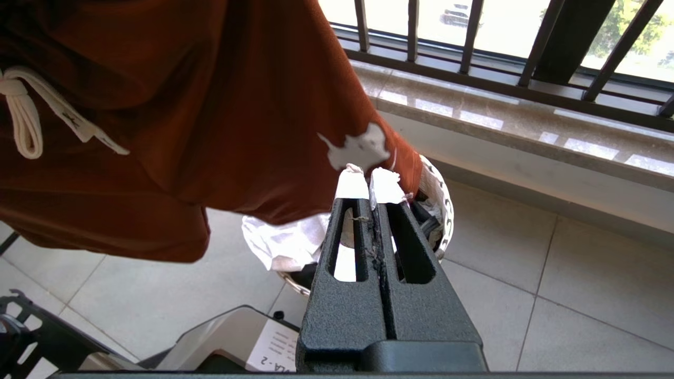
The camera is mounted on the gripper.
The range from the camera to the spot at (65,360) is 50.8 cm.
